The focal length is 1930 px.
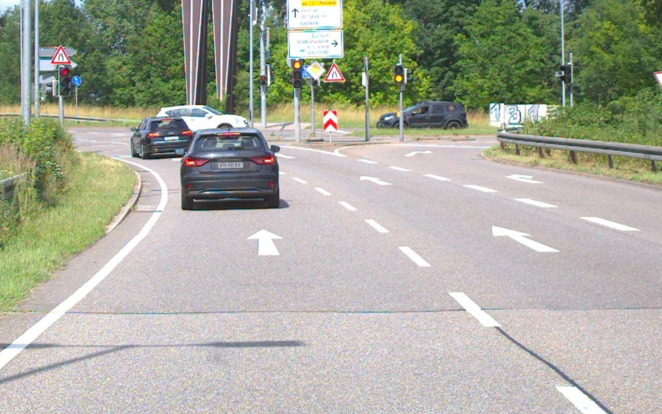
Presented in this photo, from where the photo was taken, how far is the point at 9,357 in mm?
12608

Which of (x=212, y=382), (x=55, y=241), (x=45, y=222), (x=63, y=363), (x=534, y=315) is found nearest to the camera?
(x=212, y=382)

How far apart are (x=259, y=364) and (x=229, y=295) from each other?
16.3 ft

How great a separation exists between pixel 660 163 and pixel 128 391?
35.8 meters

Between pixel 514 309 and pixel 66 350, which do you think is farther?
pixel 514 309

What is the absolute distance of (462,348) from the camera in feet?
43.5

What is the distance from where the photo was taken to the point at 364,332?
14277 millimetres

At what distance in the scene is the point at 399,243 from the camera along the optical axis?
23848 mm

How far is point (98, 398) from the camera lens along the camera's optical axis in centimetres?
1078

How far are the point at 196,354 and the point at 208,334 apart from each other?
4.16 ft

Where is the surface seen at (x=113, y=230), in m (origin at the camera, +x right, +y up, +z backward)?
(-2.94, -0.32, -26.07)

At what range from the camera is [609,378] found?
11771mm

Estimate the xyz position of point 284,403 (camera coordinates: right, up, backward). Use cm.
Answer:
(-25, -107, -1062)

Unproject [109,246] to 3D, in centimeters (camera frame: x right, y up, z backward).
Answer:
(-275, -49, -2391)

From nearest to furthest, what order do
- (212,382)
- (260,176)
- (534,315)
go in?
(212,382) → (534,315) → (260,176)

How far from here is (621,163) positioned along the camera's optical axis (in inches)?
1889

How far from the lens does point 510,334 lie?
14.2 meters

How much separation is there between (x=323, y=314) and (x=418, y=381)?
13.0 feet

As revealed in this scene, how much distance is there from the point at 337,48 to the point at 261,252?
180 ft

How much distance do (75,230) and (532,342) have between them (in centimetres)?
1284

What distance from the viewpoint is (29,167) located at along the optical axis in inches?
1112

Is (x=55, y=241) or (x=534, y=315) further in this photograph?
(x=55, y=241)

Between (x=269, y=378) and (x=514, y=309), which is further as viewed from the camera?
(x=514, y=309)
